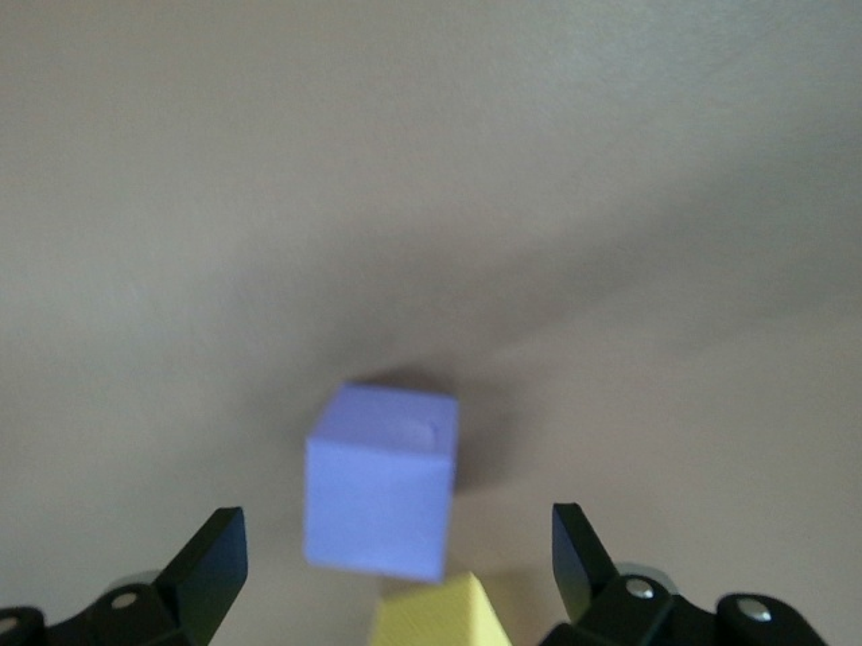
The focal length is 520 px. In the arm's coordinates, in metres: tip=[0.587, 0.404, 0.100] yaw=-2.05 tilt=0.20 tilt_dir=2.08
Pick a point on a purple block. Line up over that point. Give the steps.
Purple block: at (381, 443)
Where the gripper would land: (430, 396)
Offset right in the image ≈ -0.016 m
Offset up in the image ≈ -0.004 m
Image right, in the arm's axes = (cos(yaw), sin(yaw)) = (cos(-2.05), sin(-2.05)) = (-0.461, -0.887)
Image up, in the arm's axes = (-sin(yaw), cos(yaw)) = (0.887, -0.461)
Move = offset right × image right + offset up × image up = -0.016 × (-0.461, -0.887) + (-0.004) × (0.887, -0.461) = (0.004, 0.016) m
New position = tip + move = (0.587, 0.404) + (0.004, 0.016) = (0.591, 0.420) m
Distance to move = √(0.004² + 0.016²) = 0.016 m
Lined up already (within 0.02 m)? 0.016 < 0.02, so yes
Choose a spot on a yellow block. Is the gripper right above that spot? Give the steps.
Yellow block: at (453, 613)
Where the gripper would land: (430, 396)
Offset right in the image ≈ 0.012 m
Offset up in the image ≈ -0.119 m
Image right, in the arm's axes = (cos(yaw), sin(yaw)) = (cos(-2.05), sin(-2.05)) = (-0.461, -0.887)
Image up, in the arm's axes = (-sin(yaw), cos(yaw)) = (0.887, -0.461)
Move = offset right × image right + offset up × image up = 0.012 × (-0.461, -0.887) + (-0.119) × (0.887, -0.461) = (-0.111, 0.044) m
New position = tip + move = (0.587, 0.404) + (-0.111, 0.044) = (0.476, 0.448) m
Distance to move = √((-0.111)² + 0.044²) = 0.119 m
Lined up (within 0.02 m)? 0.119 ≥ 0.02, so no
